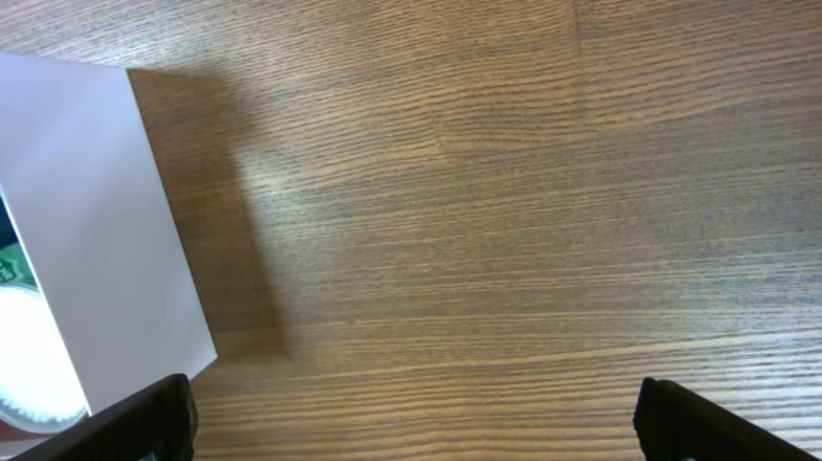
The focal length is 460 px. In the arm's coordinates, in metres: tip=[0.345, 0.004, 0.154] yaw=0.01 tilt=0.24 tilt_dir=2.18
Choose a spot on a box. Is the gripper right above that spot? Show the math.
Box: pixel (60, 129)
Spot straight below the gripper: (470, 225)
Gap right in the picture: about -0.196 m
Gap up in the picture: about 0.052 m
Picture right, in the arm's axes = (cos(yaw), sin(yaw)) = (cos(0.01), sin(0.01)) = (1.000, 0.010)
Picture up, in the arm's axes = (-sin(yaw), cos(yaw)) = (-0.010, 1.000)
Move = gap right * picture right + gap up * picture up = -0.196 * (1.000, 0.010) + 0.052 * (-0.010, 1.000) = (-0.197, 0.050) m
Target = tip + move = (0.345, 0.004) + (-0.197, 0.050) = (0.148, 0.054) m
Length of the move = sqrt((-0.197)^2 + 0.050^2) = 0.203 m
Lined up (within 0.02 m)? 0.203 >= 0.02, so no
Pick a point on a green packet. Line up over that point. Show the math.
Green packet: pixel (3, 267)
Spot straight below the gripper: (470, 225)
Gap right in the picture: about -0.218 m
Gap up in the picture: about -0.013 m
Picture right, in the arm's axes = (cos(yaw), sin(yaw)) = (cos(0.01), sin(0.01)) = (1.000, 0.010)
Picture up, in the arm's axes = (-sin(yaw), cos(yaw)) = (-0.010, 1.000)
Move = gap right * picture right + gap up * picture up = -0.218 * (1.000, 0.010) + (-0.013) * (-0.010, 1.000) = (-0.218, -0.015) m
Target = tip + move = (0.345, 0.004) + (-0.218, -0.015) = (0.127, -0.011) m
Length of the move = sqrt((-0.218)^2 + (-0.015)^2) = 0.219 m
Lined up already (within 0.02 m)? 0.219 >= 0.02, so no
